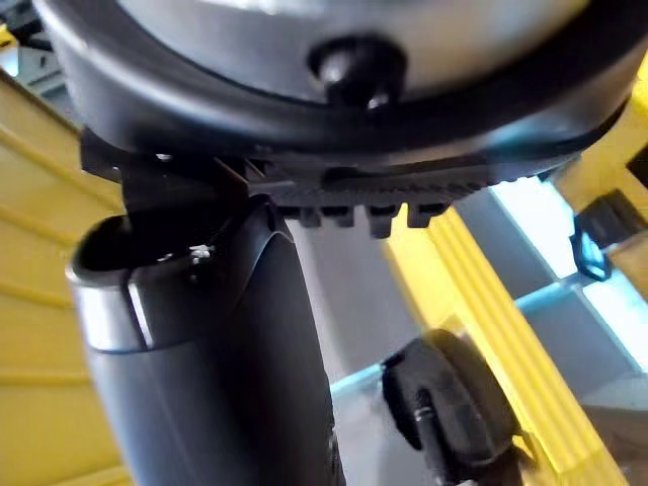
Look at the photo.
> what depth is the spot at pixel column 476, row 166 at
6.6 cm
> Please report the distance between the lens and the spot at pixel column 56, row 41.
4.8 cm
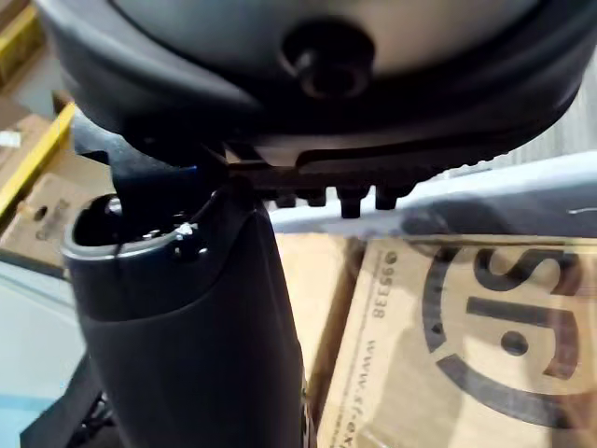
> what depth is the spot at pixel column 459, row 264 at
15.0 cm
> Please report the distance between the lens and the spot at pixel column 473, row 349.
13.4 cm
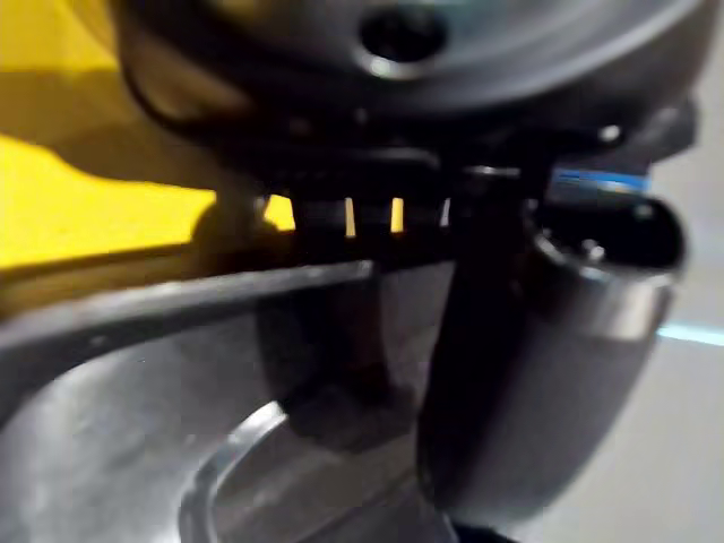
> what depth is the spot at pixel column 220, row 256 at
5.7 cm
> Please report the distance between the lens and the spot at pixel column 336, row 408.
8.1 cm
